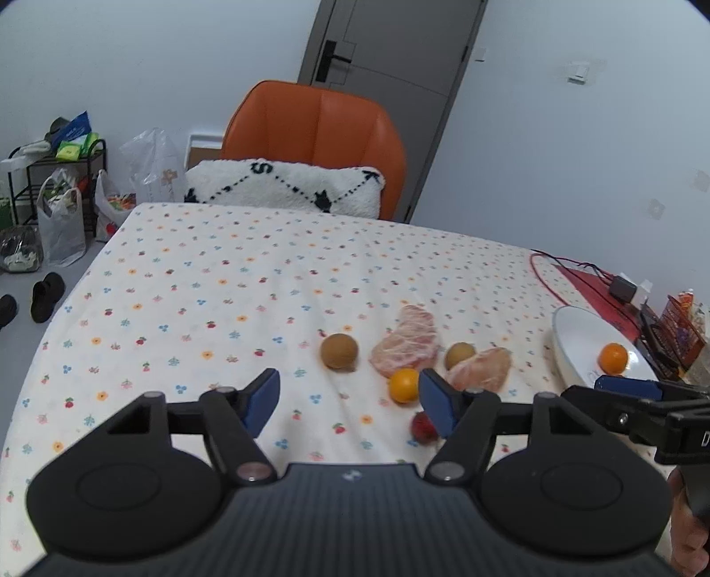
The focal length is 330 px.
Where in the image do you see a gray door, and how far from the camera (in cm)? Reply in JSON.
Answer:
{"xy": [391, 80], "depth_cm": 149.6}

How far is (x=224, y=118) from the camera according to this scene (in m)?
1.429

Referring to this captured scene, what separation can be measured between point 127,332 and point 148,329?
1.8 centimetres

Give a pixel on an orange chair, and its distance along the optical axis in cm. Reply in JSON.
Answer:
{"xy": [315, 142], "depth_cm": 79.8}

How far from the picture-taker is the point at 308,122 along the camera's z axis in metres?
0.761

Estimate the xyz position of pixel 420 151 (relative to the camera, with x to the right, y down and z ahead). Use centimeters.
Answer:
(41.6, -86.8, 181.0)

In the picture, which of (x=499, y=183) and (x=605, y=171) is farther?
(x=499, y=183)

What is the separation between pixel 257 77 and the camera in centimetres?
133.8

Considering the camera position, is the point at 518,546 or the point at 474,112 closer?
the point at 518,546

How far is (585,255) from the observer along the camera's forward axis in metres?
0.926

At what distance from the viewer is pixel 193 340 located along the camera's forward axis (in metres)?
0.217

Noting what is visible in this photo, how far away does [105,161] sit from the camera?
1321 millimetres

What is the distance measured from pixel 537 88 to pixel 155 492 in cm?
160.9

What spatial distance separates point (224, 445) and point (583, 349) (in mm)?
421

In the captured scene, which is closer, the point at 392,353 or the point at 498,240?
the point at 392,353

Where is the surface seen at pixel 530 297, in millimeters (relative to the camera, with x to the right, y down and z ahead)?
(255, 2, 422)

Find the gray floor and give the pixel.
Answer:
(27, 337)

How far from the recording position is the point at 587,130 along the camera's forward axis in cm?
85.6

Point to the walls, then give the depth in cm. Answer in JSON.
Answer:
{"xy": [133, 67], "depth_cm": 108.0}

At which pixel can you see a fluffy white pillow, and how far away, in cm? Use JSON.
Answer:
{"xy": [284, 187], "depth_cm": 67.4}

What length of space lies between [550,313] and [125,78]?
1.954 meters

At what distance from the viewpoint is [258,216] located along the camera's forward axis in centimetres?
39.6
